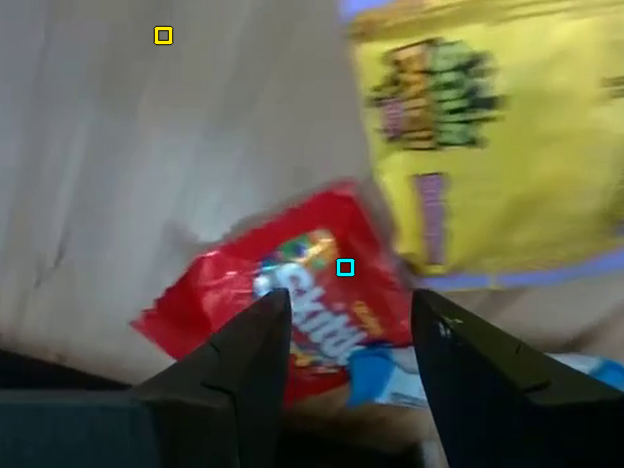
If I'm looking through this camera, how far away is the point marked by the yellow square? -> 8.5cm
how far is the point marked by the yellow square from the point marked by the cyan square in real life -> 7.0cm
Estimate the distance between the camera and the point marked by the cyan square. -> 11.5cm
